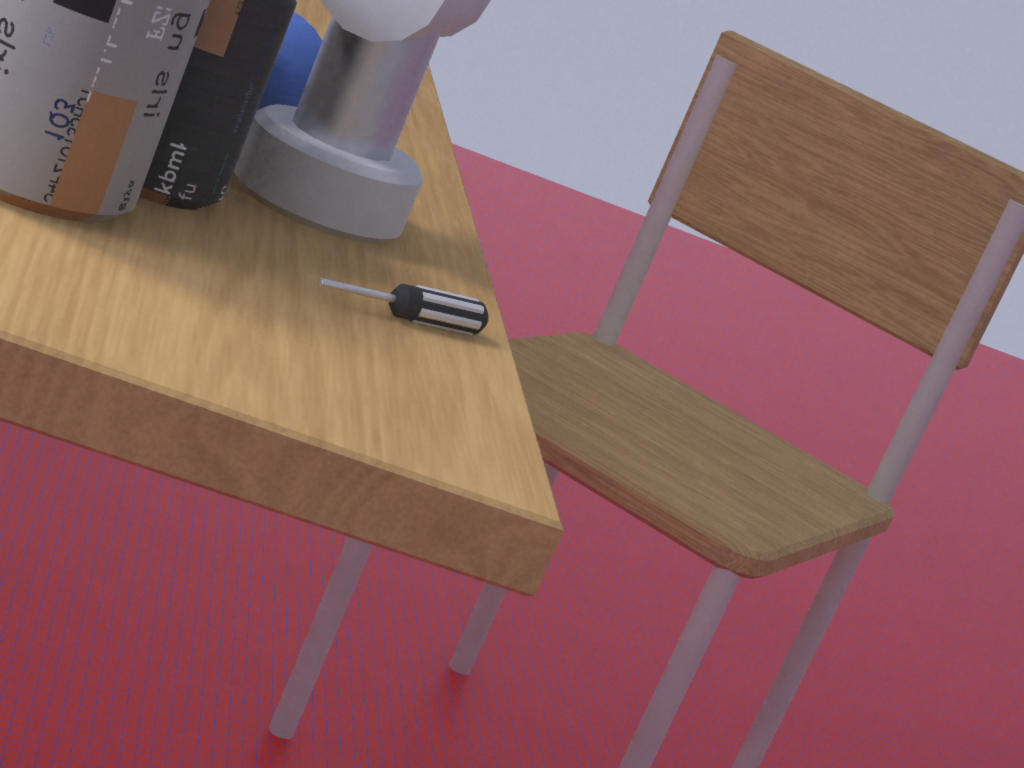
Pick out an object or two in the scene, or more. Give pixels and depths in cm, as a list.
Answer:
- screwdriver (426,306): 87.9 cm

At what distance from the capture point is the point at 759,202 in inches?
95.75

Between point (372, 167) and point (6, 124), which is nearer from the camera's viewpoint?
point (6, 124)

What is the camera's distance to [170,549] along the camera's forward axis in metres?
2.658

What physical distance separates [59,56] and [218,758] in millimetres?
1535

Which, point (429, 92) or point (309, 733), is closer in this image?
point (429, 92)

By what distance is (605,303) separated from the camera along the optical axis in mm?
4688

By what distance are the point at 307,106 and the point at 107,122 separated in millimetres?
168

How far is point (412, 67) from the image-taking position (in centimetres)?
95.8

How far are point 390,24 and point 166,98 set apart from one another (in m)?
0.137

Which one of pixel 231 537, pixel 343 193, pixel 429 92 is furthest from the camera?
pixel 231 537

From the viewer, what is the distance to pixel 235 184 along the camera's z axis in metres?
0.976

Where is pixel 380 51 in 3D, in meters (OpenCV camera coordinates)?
(-0.058, -0.147, 0.949)

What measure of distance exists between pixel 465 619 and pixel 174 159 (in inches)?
77.70

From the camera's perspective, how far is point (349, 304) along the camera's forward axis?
0.874m

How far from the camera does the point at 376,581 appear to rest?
2.817 metres

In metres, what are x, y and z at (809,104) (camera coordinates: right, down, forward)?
(0.332, -0.312, 2.395)

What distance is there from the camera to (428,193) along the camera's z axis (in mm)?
1112
